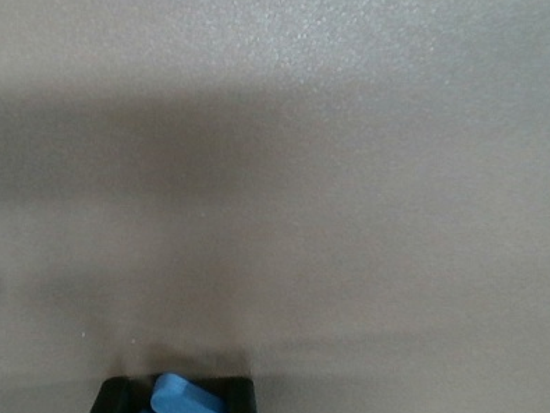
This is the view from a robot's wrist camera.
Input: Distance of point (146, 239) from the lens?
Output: 13.9 centimeters
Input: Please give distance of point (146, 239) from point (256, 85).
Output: 4.8 centimeters
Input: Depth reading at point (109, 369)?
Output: 14.6 centimeters
